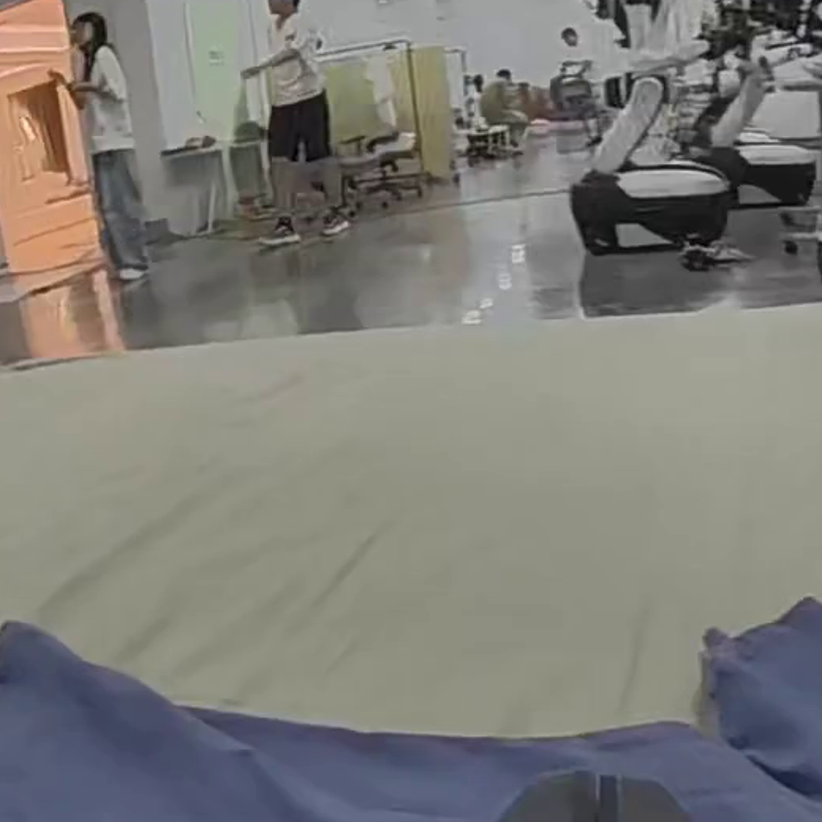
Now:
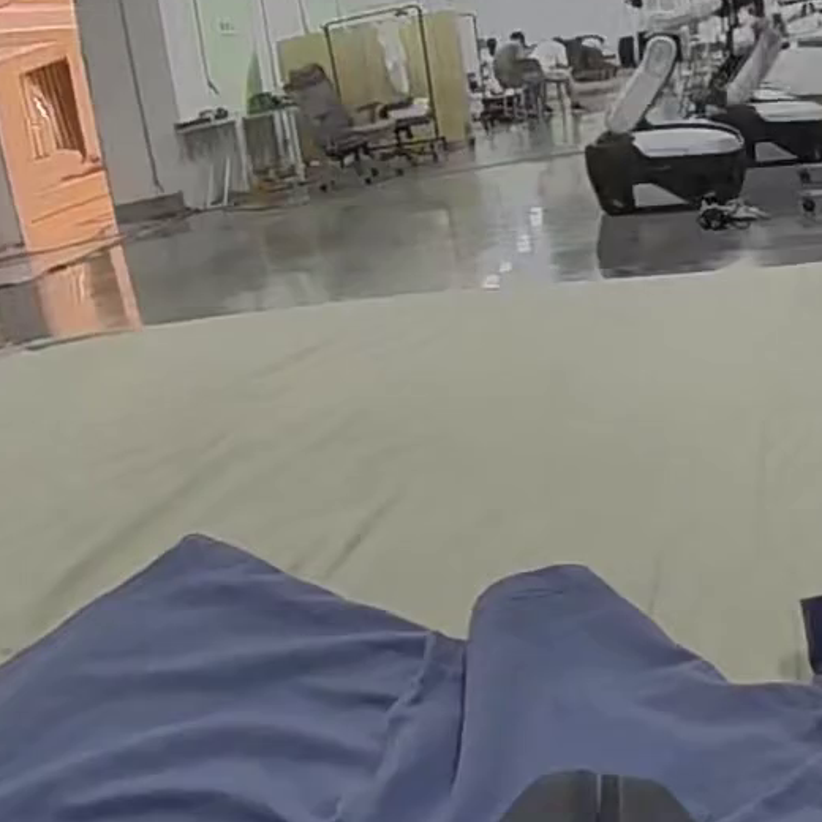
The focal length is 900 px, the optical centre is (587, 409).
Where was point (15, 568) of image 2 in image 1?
[6, 583]
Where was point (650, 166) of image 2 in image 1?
[634, 206]
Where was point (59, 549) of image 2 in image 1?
[50, 566]
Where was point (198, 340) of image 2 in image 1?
[185, 365]
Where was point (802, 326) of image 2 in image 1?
[785, 366]
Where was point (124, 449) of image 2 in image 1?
[114, 471]
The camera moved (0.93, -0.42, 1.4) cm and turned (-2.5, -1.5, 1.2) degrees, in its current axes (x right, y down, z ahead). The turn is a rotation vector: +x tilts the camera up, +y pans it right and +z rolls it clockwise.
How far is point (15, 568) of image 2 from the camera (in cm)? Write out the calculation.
Same point in image 1: (6, 583)
Lens distortion: too large to triangulate
Depth by eye ~ 56.8 cm
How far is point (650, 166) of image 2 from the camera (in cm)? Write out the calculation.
Same point in image 1: (634, 206)
Lens distortion: small
Corrected for the turn = (634, 206) rotated by (2.5, 1.5, -1.2) degrees = (654, 163)
Parallax in x = 654 - 650 = 4 px, too small to triangulate
Depth by eye ~ 392.1 cm
